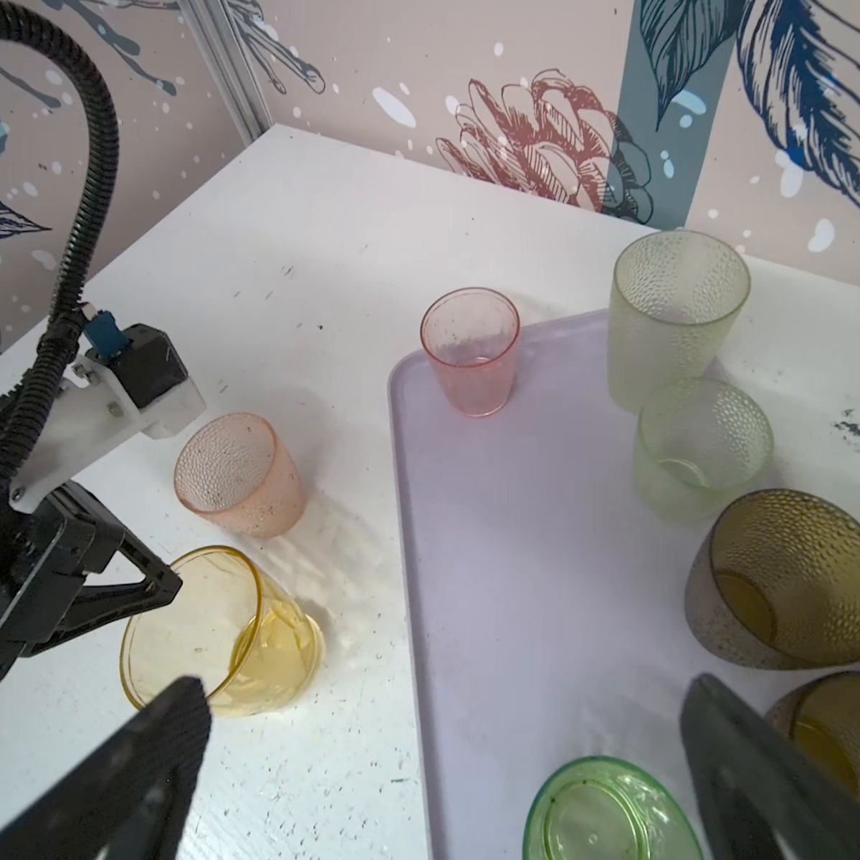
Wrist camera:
Which half of the picture would contain the amber tumbler located at [789, 583], right or left, after a flip that keeps the top and bottom edges where they are?
Options: right | left
left
Cropping slivers off the image's upper edge, which object is lost sooner, the amber tumbler located at [789, 583] or the tall frosted tumbler located at [679, 288]?
Options: the amber tumbler | the tall frosted tumbler
the tall frosted tumbler
Reading the picture downward from its upper edge, which comes last, the amber tumbler located at [789, 583] or the tall frosted tumbler located at [679, 288]?
Options: the tall frosted tumbler | the amber tumbler
the amber tumbler
